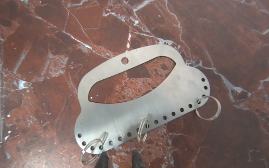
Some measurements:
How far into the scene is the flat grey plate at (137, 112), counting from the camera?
13.5 cm.
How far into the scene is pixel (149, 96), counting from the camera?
14.0 cm.
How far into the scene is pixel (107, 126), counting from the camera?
12.7 cm.
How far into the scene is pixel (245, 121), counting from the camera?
15.0 cm.
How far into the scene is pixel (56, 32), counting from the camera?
14.2 cm.
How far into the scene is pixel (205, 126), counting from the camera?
14.3 cm.
